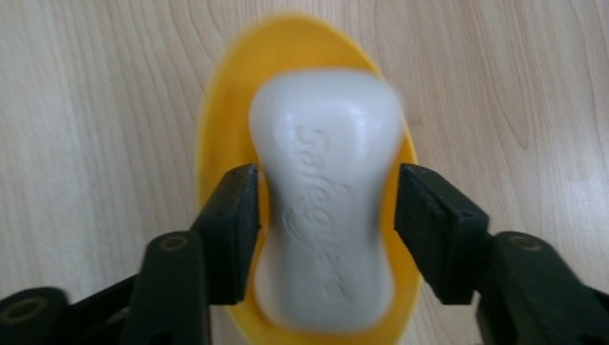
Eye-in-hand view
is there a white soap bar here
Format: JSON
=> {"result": true}
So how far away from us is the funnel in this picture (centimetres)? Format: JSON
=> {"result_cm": null}
